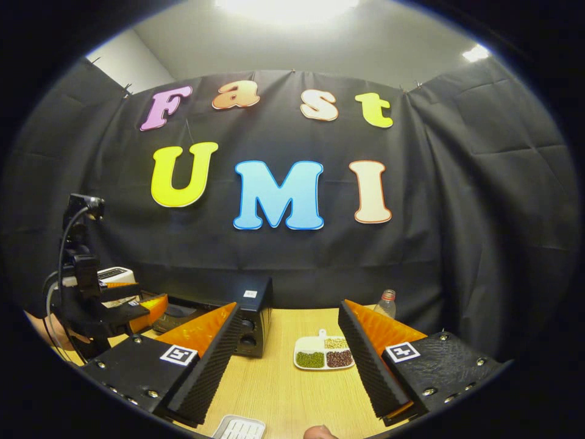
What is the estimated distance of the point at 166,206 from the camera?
676 mm

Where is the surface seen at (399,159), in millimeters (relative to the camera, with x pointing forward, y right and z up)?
(766, 493, 314)

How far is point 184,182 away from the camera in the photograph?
0.699 m

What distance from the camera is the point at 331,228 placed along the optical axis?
713 millimetres

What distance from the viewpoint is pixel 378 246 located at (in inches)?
27.70

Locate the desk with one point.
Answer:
[286,384]

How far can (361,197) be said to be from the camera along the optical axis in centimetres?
73.4

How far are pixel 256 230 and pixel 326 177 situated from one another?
1.160 feet

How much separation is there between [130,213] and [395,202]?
1.161 m

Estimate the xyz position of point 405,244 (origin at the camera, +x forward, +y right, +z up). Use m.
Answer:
(0.702, 0.464, -0.112)

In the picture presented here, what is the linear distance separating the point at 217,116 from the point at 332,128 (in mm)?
529

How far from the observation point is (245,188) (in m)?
0.715

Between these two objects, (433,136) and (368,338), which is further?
(433,136)

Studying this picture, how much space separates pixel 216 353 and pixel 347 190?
742 millimetres

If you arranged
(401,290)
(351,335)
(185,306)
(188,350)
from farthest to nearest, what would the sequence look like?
(401,290)
(185,306)
(351,335)
(188,350)

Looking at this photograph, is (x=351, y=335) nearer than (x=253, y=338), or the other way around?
(x=351, y=335)

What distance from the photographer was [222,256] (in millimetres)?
685

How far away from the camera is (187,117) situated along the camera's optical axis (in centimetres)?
73.1
